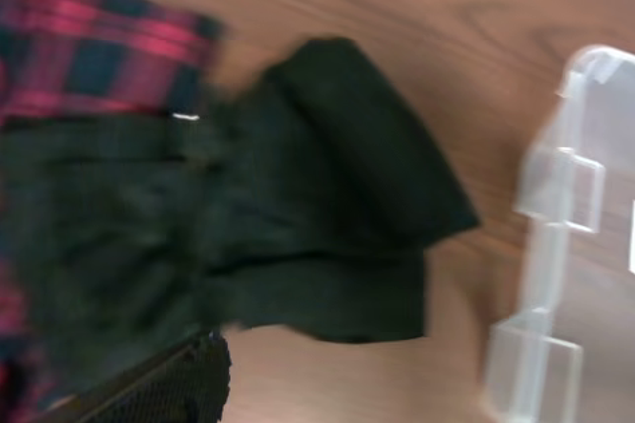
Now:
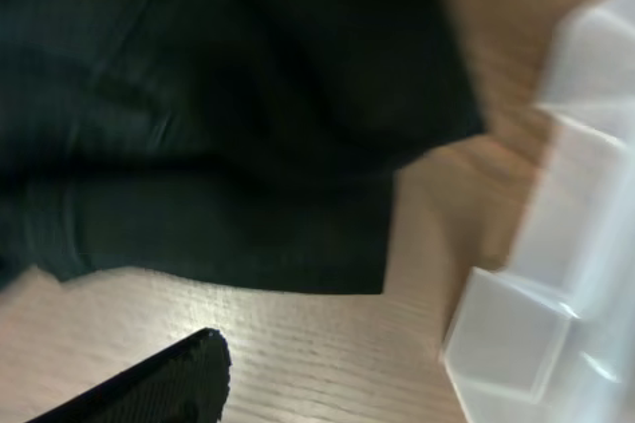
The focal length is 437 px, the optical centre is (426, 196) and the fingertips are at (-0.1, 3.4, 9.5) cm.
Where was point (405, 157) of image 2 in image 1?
[427, 240]
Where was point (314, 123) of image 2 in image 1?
[371, 225]
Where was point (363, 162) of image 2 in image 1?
[401, 245]
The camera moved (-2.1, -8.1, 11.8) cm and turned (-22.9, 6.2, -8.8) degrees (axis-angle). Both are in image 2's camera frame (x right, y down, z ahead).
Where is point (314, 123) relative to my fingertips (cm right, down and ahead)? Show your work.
In image 1: (371, 225)
Lens distortion: small
With the camera's turn undone = (371, 225) rotated by (22.9, -6.2, 8.8) degrees = (327, 30)
Shift in y = 30 - 123 = -93 px
Pixels from centre = 30 - 196 = -166 px
Depth = (focal length * move down - pixels from centre * move ahead) / shift = (437 * (-8.1) - (-166) * 11.8) / (-93) = (-3539.7 - (-1958.8)) / (-93) = -1580.9 / (-93) = 17.0 cm
Right of the camera = (x - centre x) * depth / focal length = (314 - 426) * 17.0 / 437 = -4.4 cm
Down from the camera = (y - centre y) * depth / focal length = (123 - 196) * 17.0 / 437 = -2.8 cm
From the fingertips = (right, down, depth) - fingertips = (-4.4, -2.8, 17.0) - (-0.1, 3.4, 9.5) = (-4.3, -6.2, 7.5) cm
If I closed now, would that point be between the fingertips? no
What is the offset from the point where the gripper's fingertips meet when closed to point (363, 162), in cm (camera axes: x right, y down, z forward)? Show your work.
In image 1: (401, 245)
Lens distortion: small
With the camera's turn undone = (401, 245) rotated by (22.9, -6.2, 8.8) degrees = (357, 58)
Shift in y = 58 - 162 = -104 px
Pixels from centre = 58 - 196 = -138 px
Depth = (focal length * move down - pixels from centre * move ahead) / shift = (437 * (-8.1) - (-138) * 11.8) / (-104) = (-3539.7 - (-1628.4)) / (-104) = -1911.3 / (-104) = 18.4 cm
Right of the camera = (x - centre x) * depth / focal length = (363 - 426) * 18.4 / 437 = -2.7 cm
Down from the camera = (y - centre y) * depth / focal length = (162 - 196) * 18.4 / 437 = -1.4 cm
From the fingertips = (right, down, depth) - fingertips = (-2.7, -1.4, 18.4) - (-0.1, 3.4, 9.5) = (-2.6, -4.8, 8.9) cm
If I closed now, would that point be between the fingertips? no
